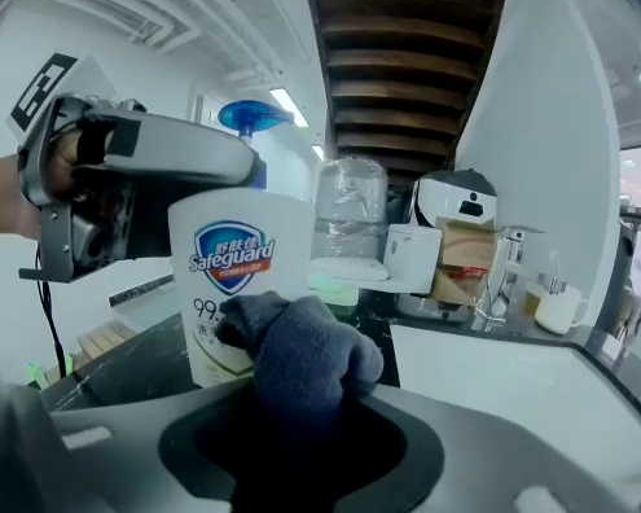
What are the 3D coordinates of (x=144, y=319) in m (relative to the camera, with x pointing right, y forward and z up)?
(-1.433, 1.186, -0.476)

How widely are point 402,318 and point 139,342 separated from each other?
359mm

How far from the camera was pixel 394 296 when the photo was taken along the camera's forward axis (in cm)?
37.6

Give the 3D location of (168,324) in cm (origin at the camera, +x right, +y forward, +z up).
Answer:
(-19.4, 19.9, -8.3)

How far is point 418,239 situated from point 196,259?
0.96 meters

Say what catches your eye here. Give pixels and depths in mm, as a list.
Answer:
- labelled bottle (236,279): 96 mm
- dark grey-blue cloth (303,349): 72 mm

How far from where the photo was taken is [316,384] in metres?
0.07

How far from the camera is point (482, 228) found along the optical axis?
35.00 inches

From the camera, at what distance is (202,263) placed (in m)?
0.09

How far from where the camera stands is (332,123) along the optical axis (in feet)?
5.95

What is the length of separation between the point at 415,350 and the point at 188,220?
10.40 inches

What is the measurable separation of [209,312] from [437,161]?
258.9 centimetres

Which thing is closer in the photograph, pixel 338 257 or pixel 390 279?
pixel 390 279

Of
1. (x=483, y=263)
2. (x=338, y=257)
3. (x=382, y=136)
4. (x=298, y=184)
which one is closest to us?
(x=483, y=263)

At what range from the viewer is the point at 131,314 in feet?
3.96

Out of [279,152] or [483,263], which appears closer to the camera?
[483,263]

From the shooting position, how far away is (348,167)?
126.3 centimetres

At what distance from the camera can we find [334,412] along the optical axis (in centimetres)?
6.7
